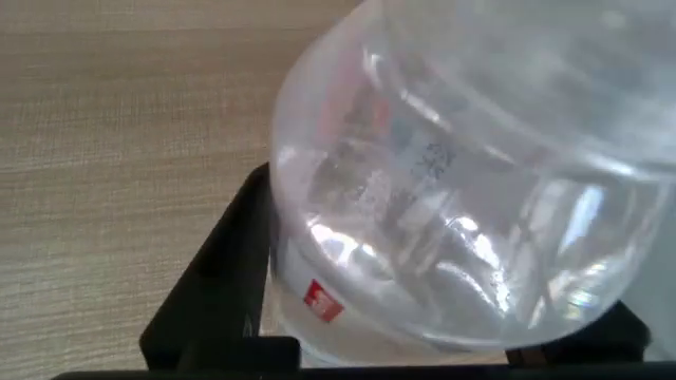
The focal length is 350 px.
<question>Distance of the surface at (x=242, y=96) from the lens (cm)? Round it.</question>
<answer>It's roughly 22 centimeters from the lens.</answer>
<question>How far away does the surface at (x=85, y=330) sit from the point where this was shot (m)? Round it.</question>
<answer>Roughly 0.15 meters from the viewpoint.</answer>
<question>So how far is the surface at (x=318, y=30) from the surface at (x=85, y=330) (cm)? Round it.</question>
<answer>About 23 centimeters, straight-line.</answer>
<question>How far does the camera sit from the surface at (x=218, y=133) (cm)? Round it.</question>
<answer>Somewhere near 20 centimeters.</answer>
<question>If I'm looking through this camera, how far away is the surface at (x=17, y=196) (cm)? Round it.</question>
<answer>I'd estimate 17 centimeters.</answer>
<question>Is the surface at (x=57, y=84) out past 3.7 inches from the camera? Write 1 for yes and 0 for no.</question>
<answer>1</answer>
